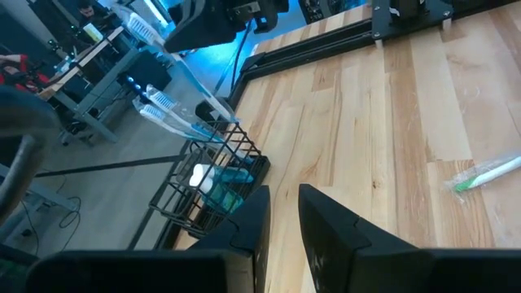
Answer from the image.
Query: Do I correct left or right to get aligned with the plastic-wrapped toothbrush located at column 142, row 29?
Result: From what I can see, left.
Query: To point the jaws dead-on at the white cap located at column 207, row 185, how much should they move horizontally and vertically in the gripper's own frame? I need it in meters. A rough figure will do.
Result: The alignment correction needed for the white cap located at column 207, row 185 in gripper coordinates is 0.08 m left and 0.10 m down.
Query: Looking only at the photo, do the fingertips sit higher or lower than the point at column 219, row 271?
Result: In the photo, the fingertips appear higher than the point at column 219, row 271.
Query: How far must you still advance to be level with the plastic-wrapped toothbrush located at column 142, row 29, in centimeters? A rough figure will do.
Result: Still 20 cm.
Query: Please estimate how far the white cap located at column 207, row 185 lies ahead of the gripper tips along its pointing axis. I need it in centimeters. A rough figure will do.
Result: 20 cm forward.
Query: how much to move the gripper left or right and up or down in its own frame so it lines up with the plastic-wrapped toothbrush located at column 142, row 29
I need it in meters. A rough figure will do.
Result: It's 0.14 m left and 0.08 m up in the gripper's frame.
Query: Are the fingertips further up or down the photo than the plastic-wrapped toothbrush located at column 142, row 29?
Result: In the photo, the fingertips appear further down.
